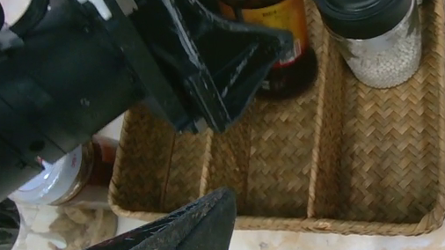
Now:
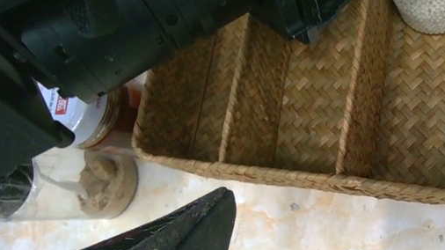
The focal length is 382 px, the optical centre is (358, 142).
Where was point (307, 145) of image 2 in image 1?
[276, 190]
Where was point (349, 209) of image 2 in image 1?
[314, 245]
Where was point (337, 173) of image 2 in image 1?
[308, 217]
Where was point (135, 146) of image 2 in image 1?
[112, 203]
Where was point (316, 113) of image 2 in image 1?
[282, 161]
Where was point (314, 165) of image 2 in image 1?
[284, 209]
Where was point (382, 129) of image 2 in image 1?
[342, 173]
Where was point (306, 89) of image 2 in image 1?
[272, 139]
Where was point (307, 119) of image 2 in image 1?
[274, 166]
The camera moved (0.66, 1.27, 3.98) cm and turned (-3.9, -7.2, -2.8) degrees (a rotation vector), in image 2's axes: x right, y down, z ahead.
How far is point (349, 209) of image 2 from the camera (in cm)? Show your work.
Match in image 1: (314, 245)
Lens distortion: small
Corrected for the turn = (314, 245) rotated by (3.9, 7.2, 2.8) degrees = (358, 216)
Shift in x = 358 − 349 = 9 px, too small to triangulate
Depth by eye ≈ 27.7 cm
